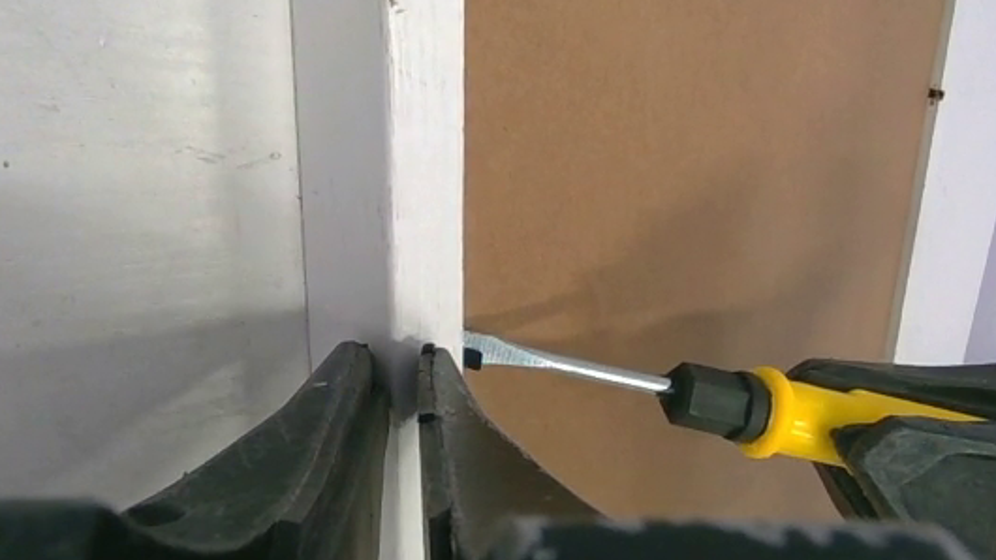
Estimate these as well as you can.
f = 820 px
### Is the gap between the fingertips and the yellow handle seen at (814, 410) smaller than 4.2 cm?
No

